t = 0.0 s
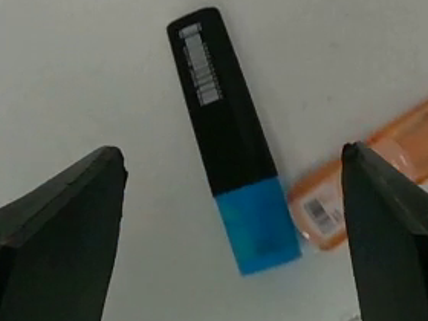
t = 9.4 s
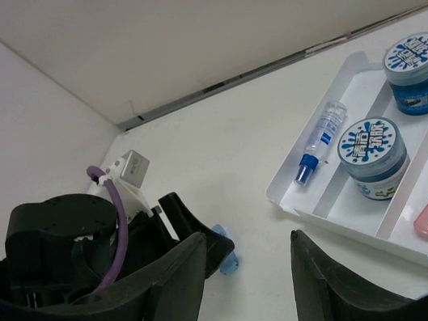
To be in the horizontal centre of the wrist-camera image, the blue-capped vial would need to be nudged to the left.
